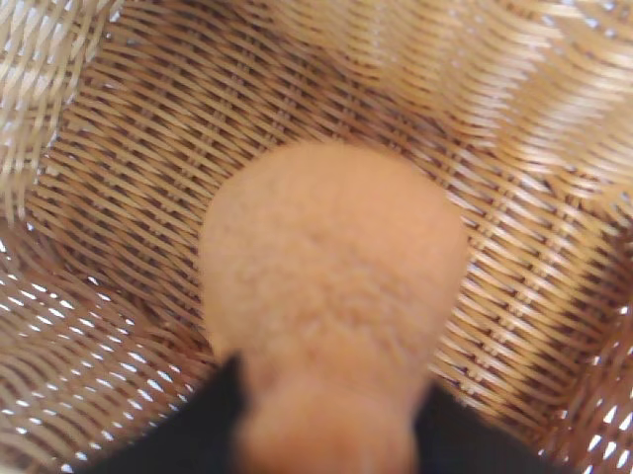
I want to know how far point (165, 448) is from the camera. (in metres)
Relative to the camera, point (165, 448) sits at a depth of 0.072 m.
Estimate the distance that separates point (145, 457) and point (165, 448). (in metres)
Point (165, 448) lies at a distance from point (145, 457) of about 0.005 m.
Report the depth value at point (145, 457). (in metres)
In this image, the depth of point (145, 457) is roughly 0.067 m.
